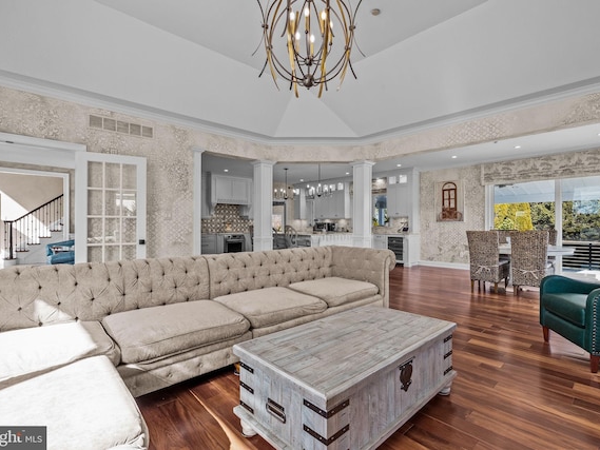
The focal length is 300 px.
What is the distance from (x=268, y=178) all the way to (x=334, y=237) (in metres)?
2.43

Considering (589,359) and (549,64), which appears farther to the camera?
(549,64)

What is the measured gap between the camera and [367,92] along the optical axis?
436cm

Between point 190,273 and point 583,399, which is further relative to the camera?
point 190,273

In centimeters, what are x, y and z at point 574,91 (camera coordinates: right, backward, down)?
(319, -334, -156)

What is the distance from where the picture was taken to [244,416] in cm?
163

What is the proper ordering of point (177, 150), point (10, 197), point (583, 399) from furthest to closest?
point (10, 197) → point (177, 150) → point (583, 399)

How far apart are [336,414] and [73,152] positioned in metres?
4.41

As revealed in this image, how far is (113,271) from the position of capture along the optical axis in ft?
7.95

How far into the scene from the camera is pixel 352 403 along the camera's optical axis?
4.41 feet

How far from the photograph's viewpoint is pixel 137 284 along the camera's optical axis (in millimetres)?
2484

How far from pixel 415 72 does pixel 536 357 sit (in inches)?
134

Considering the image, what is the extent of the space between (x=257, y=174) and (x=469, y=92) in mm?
3582

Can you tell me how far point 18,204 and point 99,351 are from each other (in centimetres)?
1047

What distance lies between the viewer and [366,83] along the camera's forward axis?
4.22 m

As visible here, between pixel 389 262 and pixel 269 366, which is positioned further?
pixel 389 262

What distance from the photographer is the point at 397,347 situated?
64.7 inches

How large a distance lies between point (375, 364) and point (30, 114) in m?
4.44

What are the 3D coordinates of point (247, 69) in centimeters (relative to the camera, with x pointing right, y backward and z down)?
(-71, -409, -212)

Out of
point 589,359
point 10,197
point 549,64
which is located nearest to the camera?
point 589,359

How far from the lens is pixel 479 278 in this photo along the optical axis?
16.4ft

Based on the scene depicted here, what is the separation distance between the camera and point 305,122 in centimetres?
520

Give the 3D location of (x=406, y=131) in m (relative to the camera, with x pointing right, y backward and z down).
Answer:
(1.80, -4.95, -1.58)
